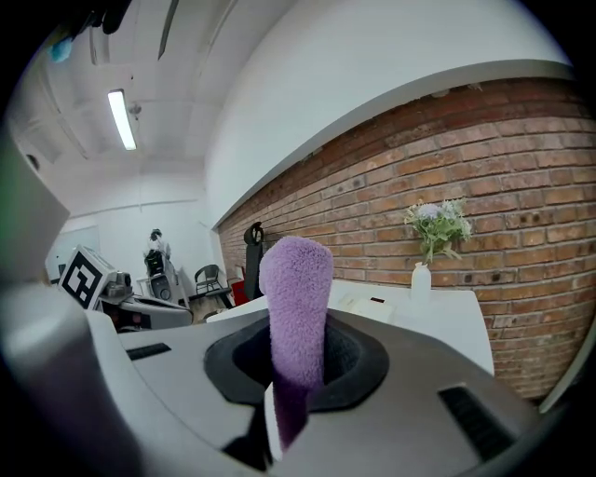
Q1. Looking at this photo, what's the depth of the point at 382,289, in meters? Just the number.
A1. 0.511

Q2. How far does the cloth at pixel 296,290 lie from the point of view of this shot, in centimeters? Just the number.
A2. 5.4

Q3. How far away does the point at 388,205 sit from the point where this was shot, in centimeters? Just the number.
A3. 48.6

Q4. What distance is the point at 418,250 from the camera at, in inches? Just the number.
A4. 16.6

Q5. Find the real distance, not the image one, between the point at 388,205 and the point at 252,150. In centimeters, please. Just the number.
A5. 97.2

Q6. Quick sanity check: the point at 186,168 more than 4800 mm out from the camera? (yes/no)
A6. No.

